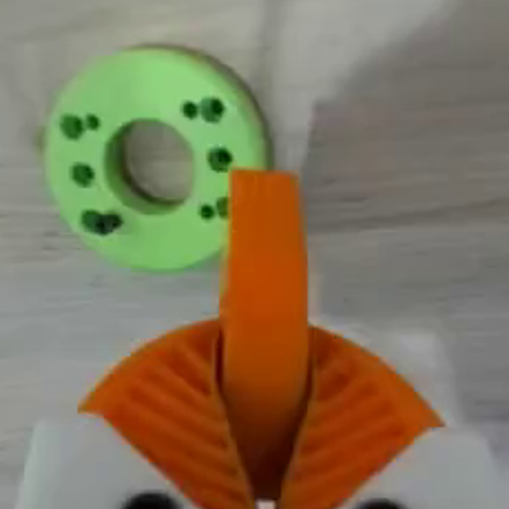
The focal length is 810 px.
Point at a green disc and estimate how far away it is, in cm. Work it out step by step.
Pixel: (151, 82)
Edges: (97, 250), (204, 58)
Apparent size = √((204 - 97)² + (250 - 58)²) = 220 px
Physical size ≈ 8.9 cm
Distance = focal length · physical size / apparent size = 810 · 8.9 / 220 = 32.8 cm
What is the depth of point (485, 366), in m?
0.345
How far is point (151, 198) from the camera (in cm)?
34.4
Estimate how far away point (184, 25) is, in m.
0.319
